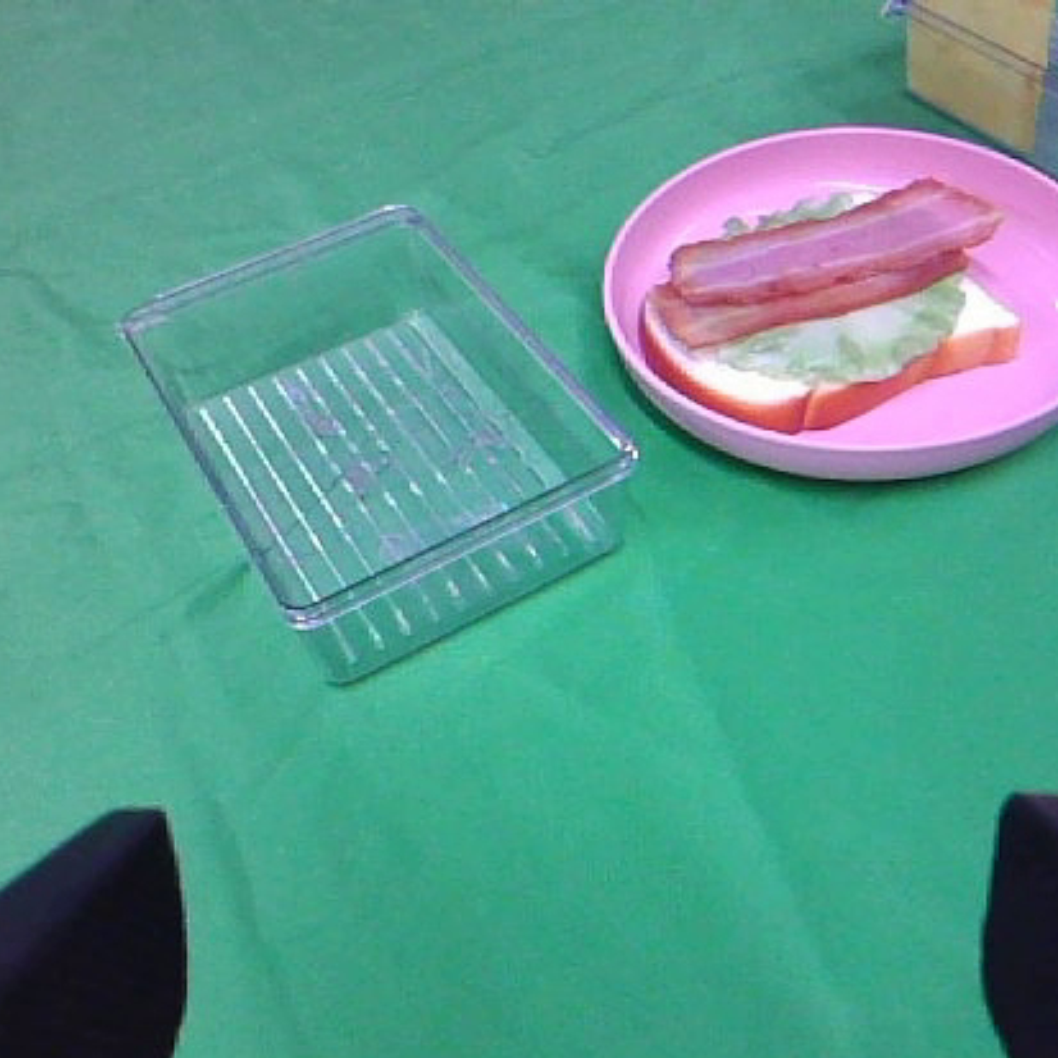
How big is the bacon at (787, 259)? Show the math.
True size ≈ 13.6 cm
Endpoints: (677, 290), (987, 203)
Apparent size = √((987 − 677)² + (290 − 203)²) = 322 px
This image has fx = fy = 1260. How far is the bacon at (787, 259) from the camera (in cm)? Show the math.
Distance = focal length × true size ÷ apparent size = 1260 × 13.6 ÷ 322 = 53.2 cm
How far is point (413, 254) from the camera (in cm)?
54.7
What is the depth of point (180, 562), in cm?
48.2
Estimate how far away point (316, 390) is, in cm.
54.1
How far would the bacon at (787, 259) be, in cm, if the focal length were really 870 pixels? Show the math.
Distance = focal length × true size ÷ apparent size = 870 × 13.6 ÷ 322 = 36.7 cm
